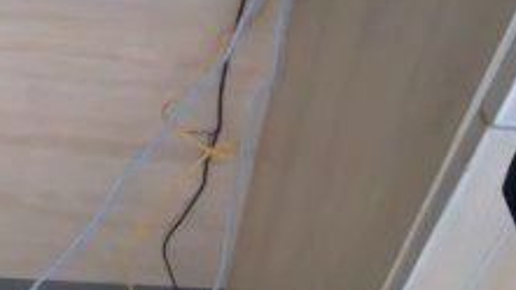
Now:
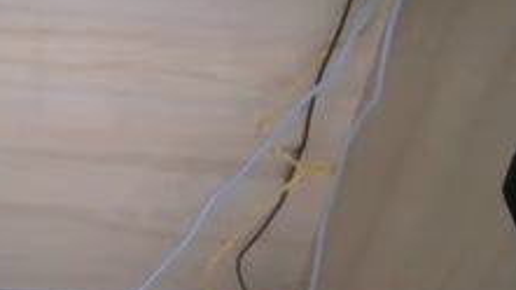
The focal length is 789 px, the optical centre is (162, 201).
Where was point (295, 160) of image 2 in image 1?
[209, 143]
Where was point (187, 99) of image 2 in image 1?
[99, 81]
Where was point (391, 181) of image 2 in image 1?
[287, 161]
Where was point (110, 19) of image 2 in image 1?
[15, 0]
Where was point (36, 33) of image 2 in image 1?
out of view
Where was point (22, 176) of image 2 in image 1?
out of view
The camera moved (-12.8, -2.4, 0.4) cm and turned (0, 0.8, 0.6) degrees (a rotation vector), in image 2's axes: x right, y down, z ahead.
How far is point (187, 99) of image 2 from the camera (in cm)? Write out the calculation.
Same point in image 1: (99, 81)
Lens distortion: small
Corrected for the turn = (99, 81) rotated by (0, -0.8, -0.6) degrees = (87, 82)
Disparity in x = 87 - 187 = -100 px
Pixels from centre = 87 - 162 = -75 px
Depth = (focal length · move right - pixels from centre · move ahead) / disparity = (789 · (-12.8) - (-75) · 0.4) / (-100) = (-10099.2 - (-30)) / (-100) = -10069.2 / (-100) = 100.7 cm
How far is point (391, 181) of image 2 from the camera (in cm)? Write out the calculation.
Same point in image 1: (287, 161)
Lens distortion: small
Corrected for the turn = (287, 161) rotated by (0, -0.8, -0.6) degrees = (275, 160)
Disparity in x = 275 - 391 = -116 px
Pixels from centre = 275 - 162 = 113 px
Depth = (focal length · move right - pixels from centre · move ahead) / disparity = (789 · (-12.8) - 113 · 0.4) / (-116) = (-10099.2 - 45.2) / (-116) = -10144.4 / (-116) = 87.5 cm
